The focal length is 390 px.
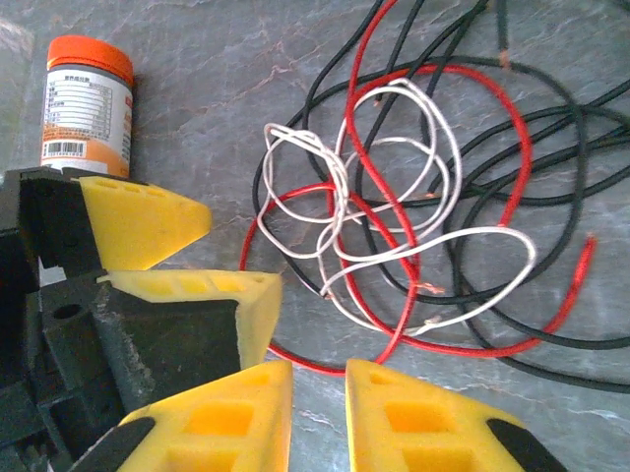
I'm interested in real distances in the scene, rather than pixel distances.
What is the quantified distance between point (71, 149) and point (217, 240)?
10.6 centimetres

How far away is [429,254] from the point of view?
17.5 cm

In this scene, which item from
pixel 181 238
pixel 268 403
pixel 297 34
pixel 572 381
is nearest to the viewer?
pixel 268 403

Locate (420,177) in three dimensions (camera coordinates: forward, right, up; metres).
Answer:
(0.176, 0.046, 0.025)

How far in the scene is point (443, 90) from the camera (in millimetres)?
181

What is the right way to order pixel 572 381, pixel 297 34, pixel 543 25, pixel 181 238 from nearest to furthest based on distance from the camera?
pixel 572 381 < pixel 543 25 < pixel 181 238 < pixel 297 34

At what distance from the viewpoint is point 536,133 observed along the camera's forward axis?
158mm

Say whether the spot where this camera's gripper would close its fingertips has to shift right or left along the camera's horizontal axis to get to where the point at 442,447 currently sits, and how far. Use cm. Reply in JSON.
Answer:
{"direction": "right", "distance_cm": 1.8}

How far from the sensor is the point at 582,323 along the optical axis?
0.477 feet

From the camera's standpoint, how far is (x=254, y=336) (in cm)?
12.2

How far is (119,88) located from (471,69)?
0.222m

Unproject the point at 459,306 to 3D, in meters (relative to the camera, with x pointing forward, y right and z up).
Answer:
(0.163, 0.059, -0.031)

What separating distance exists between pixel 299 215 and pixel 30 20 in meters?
0.383

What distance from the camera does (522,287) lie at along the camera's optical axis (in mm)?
156

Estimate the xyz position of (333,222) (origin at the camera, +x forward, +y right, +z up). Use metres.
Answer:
(0.182, 0.007, 0.005)

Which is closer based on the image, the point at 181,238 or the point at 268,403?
the point at 268,403

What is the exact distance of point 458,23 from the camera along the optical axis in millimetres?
176

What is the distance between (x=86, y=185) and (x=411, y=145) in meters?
0.150

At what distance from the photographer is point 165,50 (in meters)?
0.277

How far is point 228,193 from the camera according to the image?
0.766 ft

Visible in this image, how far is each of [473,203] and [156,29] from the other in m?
0.263

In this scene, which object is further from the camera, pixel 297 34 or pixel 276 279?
pixel 297 34

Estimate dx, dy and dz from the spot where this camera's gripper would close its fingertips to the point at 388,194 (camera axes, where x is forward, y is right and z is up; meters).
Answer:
(0.059, 0.027, 0.050)

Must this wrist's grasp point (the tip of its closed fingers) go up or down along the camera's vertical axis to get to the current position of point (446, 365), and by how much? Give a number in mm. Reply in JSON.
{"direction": "down", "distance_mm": 22}

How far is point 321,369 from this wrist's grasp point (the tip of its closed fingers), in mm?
100

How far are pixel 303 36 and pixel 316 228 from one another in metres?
0.113
